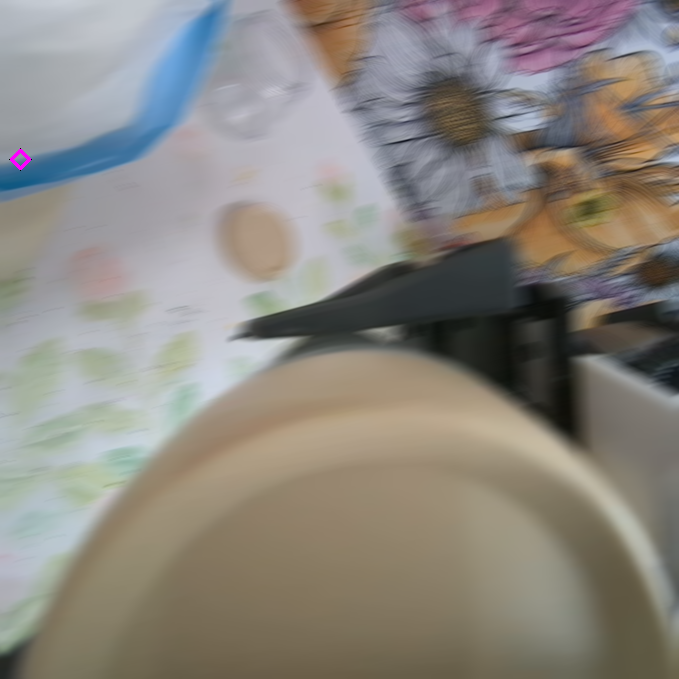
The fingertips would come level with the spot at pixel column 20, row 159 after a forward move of 76 mm.
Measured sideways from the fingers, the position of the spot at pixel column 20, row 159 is 119 mm to the left.
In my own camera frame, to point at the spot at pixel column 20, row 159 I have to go up.
